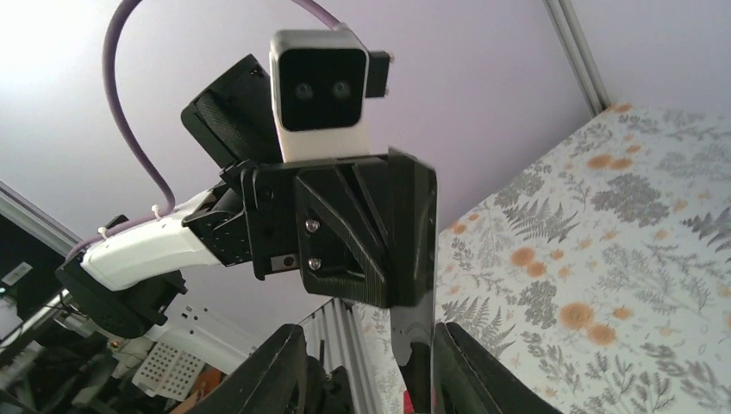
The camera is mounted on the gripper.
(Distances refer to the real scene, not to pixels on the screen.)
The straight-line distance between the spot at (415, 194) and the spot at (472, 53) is 69.1 cm.
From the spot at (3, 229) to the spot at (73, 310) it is 22.0 cm.
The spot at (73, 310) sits 83.5 cm from the camera.
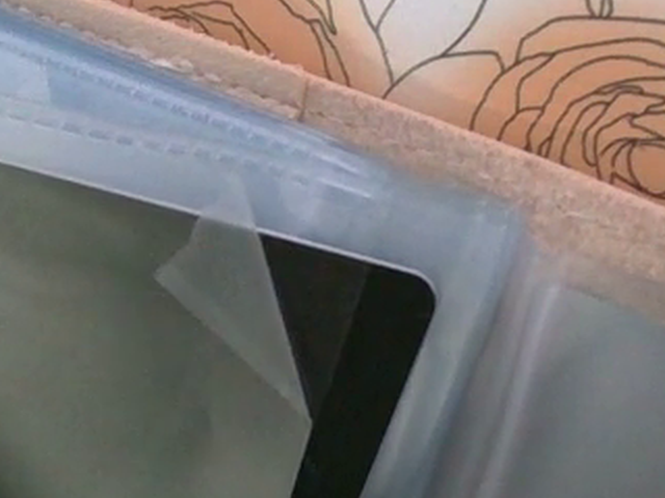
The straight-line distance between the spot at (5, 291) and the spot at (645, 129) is 5.7 cm.
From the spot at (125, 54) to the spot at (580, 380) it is 5.4 cm.
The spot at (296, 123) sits 8.0 cm from the camera.
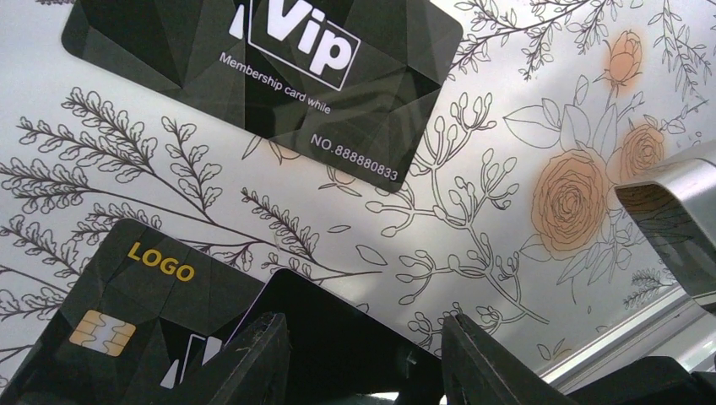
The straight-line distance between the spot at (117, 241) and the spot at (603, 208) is 16.1 cm.
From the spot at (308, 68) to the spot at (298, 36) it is 0.8 cm.
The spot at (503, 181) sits 12.1 cm from the camera.
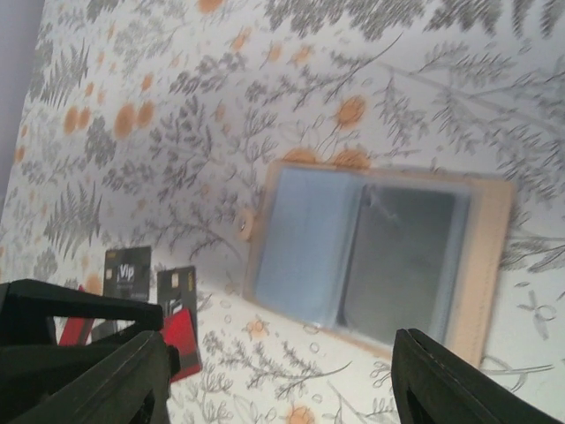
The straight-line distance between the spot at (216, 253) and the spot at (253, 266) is 4.7 cm.
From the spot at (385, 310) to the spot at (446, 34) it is 16.1 cm.
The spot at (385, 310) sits 20.8 cm from the camera.
